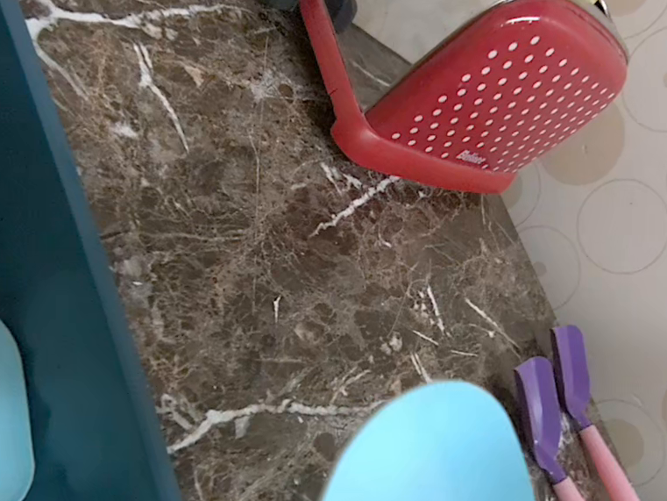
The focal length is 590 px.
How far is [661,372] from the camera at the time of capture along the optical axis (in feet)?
2.15

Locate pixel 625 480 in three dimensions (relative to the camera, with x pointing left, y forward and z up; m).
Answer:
(-0.289, 0.546, -0.212)

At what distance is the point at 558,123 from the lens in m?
0.54

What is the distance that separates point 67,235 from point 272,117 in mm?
247

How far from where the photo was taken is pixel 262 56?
0.47 metres

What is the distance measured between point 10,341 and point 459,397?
0.657ft

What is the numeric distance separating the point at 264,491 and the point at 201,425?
0.155 ft

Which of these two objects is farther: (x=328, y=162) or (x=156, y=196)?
(x=328, y=162)

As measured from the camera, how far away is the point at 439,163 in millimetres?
525

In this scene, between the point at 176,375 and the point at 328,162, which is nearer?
the point at 176,375

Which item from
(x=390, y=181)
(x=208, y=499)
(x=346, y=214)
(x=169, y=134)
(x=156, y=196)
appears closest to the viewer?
(x=208, y=499)

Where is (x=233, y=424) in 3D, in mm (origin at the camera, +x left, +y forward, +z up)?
(51, 314, -87)

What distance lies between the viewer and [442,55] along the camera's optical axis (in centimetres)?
41.5

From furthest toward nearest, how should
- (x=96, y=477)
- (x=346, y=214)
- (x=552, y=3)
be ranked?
(x=346, y=214)
(x=552, y=3)
(x=96, y=477)

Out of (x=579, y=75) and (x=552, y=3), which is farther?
(x=579, y=75)

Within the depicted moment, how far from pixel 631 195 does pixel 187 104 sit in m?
0.52

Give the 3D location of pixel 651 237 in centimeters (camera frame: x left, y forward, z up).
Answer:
(-37.0, 65.3, 1.4)

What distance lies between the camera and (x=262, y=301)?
1.198ft

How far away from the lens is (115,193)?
32.7cm

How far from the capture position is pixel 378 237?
480 millimetres

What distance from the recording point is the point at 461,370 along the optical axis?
18.95 inches

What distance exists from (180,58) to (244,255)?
0.441ft

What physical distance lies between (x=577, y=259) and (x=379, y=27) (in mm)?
408
